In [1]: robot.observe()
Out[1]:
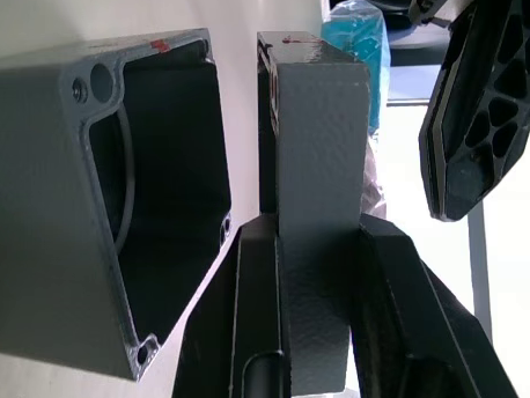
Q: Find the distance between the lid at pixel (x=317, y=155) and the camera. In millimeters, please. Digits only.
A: 80
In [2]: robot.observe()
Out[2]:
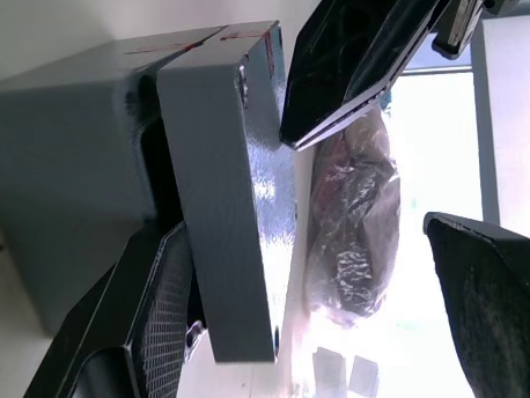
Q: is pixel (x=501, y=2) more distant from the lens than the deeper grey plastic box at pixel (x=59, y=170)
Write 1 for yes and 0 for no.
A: 1
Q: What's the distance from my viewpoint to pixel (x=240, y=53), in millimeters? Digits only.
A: 86
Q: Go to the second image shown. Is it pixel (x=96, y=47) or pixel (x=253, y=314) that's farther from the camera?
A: pixel (x=96, y=47)
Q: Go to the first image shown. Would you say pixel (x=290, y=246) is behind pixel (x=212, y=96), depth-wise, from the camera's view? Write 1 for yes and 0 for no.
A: 0
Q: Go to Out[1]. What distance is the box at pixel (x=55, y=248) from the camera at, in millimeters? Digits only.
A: 89
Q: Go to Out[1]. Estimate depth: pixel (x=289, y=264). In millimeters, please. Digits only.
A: 88
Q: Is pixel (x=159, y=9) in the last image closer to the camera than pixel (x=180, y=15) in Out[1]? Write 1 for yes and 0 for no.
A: 1
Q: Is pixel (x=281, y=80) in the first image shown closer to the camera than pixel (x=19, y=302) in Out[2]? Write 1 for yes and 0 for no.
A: 1
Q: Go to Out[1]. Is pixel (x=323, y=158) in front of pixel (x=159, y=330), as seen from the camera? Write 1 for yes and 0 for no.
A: 1
